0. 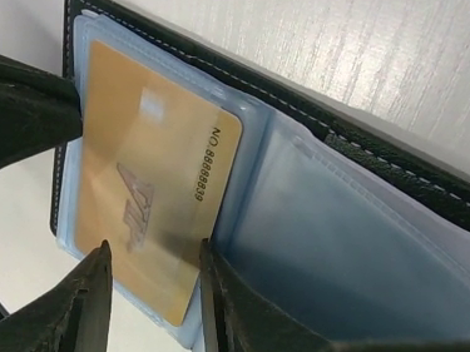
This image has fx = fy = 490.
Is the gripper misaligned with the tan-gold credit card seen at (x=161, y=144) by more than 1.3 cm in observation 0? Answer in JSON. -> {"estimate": true}
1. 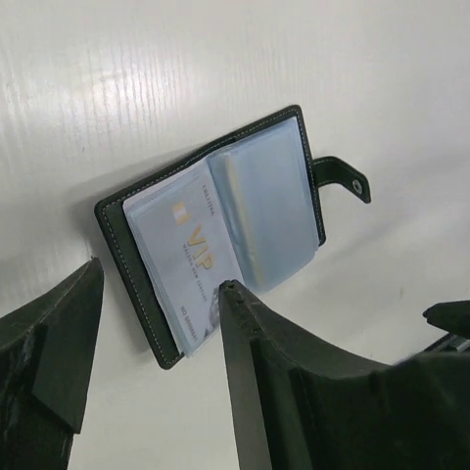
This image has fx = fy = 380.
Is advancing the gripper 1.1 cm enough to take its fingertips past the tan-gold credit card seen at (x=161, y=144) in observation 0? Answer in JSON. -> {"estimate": false}
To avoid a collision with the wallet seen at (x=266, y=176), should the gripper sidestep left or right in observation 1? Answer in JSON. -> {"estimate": "left"}
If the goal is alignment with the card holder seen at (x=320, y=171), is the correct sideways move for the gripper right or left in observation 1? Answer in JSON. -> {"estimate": "right"}
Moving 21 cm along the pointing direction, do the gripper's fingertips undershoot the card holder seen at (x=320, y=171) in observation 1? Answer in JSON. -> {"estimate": false}
